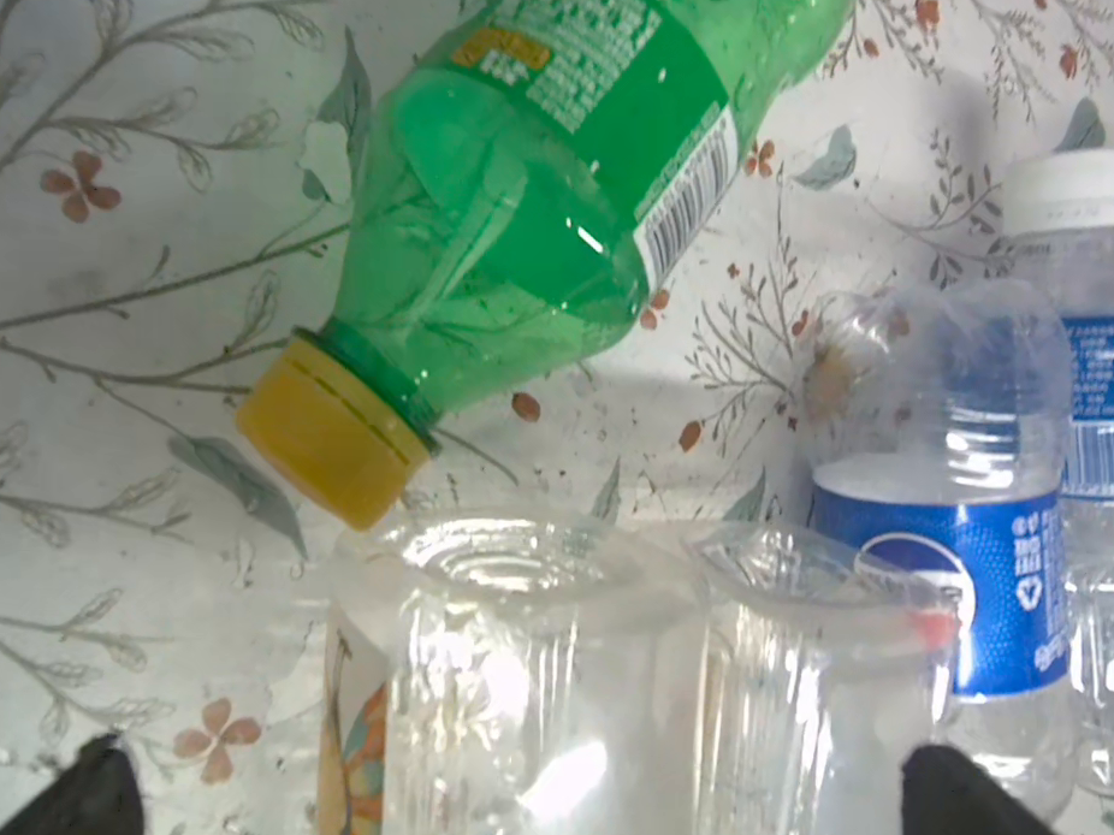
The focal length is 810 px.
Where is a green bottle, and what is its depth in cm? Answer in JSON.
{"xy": [562, 140], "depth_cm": 12.7}
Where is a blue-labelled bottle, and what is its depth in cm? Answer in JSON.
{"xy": [938, 375], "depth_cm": 19.3}
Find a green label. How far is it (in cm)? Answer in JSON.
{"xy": [578, 45], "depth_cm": 13.1}
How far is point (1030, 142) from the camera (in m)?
0.271
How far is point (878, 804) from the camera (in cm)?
14.6
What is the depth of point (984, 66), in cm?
26.1
